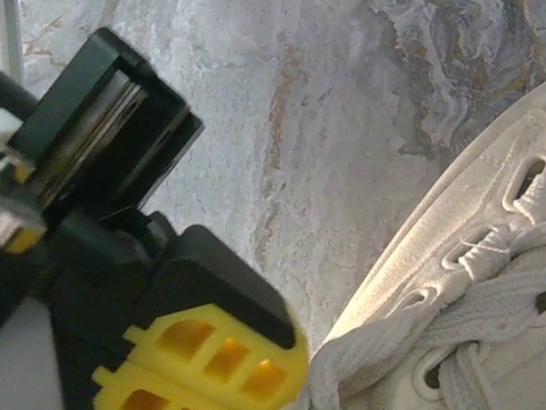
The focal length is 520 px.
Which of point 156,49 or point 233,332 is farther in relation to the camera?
point 156,49

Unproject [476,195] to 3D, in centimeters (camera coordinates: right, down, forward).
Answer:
(6.8, -0.3, 17.1)

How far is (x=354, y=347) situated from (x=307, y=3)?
0.731 feet

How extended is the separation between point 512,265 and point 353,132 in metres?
0.13

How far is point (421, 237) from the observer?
0.18 meters

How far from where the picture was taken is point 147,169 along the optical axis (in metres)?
0.14

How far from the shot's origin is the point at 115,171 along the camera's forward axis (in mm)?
122

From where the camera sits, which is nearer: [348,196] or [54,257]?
[54,257]

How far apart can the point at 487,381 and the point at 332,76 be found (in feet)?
0.62

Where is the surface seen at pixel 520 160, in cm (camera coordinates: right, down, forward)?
(8.1, -1.5, 16.7)

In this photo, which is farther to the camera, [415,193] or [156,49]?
[156,49]

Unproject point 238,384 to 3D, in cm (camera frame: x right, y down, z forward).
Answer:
(-0.8, 4.2, 11.9)

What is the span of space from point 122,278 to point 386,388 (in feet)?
0.25

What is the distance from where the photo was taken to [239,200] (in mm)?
284

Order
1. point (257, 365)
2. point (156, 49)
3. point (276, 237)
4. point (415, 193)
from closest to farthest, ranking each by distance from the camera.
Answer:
1. point (257, 365)
2. point (415, 193)
3. point (276, 237)
4. point (156, 49)

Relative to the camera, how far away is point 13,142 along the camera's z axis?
0.10 metres

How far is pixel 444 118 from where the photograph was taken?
23.5 cm

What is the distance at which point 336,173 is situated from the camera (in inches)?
10.11

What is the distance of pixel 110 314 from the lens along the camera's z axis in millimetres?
104

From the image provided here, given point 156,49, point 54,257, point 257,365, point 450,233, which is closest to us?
point 54,257

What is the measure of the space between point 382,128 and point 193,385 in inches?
6.76

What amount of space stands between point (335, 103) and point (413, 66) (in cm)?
4.2

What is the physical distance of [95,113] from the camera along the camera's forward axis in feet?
0.34
